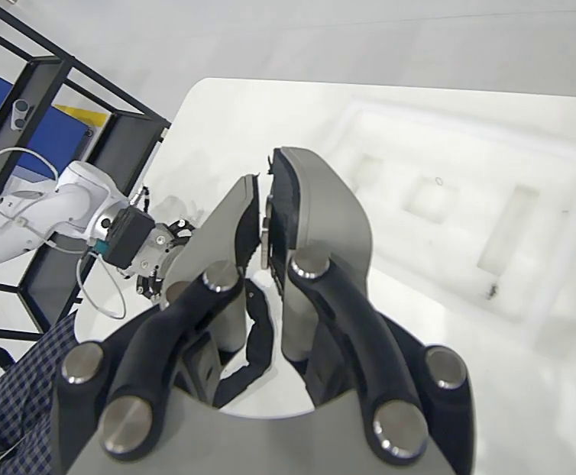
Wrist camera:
what is distance of pixel [572, 366] to the camera
(1) 352mm
(2) 141mm
(3) 89mm
(4) 223mm
1
Which is further off, pixel [221, 334] or pixel [454, 134]?
(1) pixel [221, 334]
(2) pixel [454, 134]
2
Is it pixel [272, 40] or pixel [514, 21] that's farther from the camera?
(1) pixel [514, 21]
(2) pixel [272, 40]
2
How much distance separates the camera from pixel [506, 317]?
(1) 1612mm
(2) 769mm
(3) 3382mm
(4) 366mm
4
In this picture, how far from the camera is pixel [479, 144]?
(1) 581mm
(2) 414mm
2
Please compute the straight-line distance between pixel [454, 134] and pixel [221, 334].
(1) 127mm
(2) 69mm
(3) 432mm
(4) 234mm
3
Could you tell me how far apart pixel [514, 21] and pixel [506, 317] really are?
(1) 5228mm
(2) 1110mm
(3) 2409mm
(4) 512mm
2
Determine the distance from pixel [572, 366] to pixel [479, 144].
(1) 239mm
(2) 381mm
1
